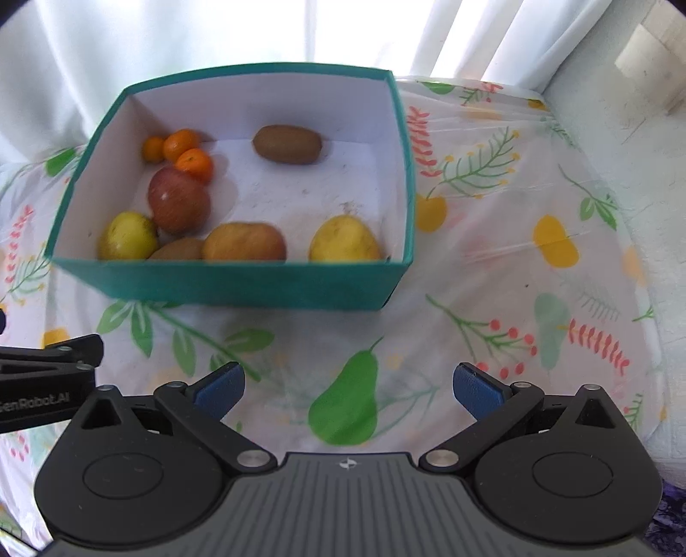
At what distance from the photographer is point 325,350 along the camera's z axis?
0.272 m

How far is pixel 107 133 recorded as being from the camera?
0.222 metres

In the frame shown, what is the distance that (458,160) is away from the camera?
0.349 metres

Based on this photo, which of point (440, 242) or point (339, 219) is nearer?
point (339, 219)

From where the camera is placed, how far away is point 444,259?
12.09 inches

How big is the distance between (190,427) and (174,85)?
13.08 inches

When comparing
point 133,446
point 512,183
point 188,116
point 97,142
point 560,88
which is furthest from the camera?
point 560,88

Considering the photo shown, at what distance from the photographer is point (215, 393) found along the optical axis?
0.316ft

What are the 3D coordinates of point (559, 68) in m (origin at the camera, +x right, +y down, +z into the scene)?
(0.364, -0.380, 0.357)

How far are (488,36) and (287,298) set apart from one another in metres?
0.435

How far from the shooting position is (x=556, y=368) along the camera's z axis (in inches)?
11.10

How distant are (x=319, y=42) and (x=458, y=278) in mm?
333

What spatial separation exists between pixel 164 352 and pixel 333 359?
0.157m

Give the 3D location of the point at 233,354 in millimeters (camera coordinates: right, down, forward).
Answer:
(-99, 57, 264)

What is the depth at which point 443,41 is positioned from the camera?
32.2 centimetres

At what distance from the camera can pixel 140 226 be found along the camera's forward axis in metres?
0.242

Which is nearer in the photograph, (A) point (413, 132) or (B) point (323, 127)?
(B) point (323, 127)

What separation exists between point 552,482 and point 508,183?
384mm

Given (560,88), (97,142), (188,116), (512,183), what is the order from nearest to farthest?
(97,142), (188,116), (512,183), (560,88)

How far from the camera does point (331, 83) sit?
0.263 metres

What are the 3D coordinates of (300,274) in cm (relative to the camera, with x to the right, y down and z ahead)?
(-2.9, -0.9, 19.4)

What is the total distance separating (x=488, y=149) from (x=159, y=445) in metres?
0.437

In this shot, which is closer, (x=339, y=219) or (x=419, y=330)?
(x=339, y=219)
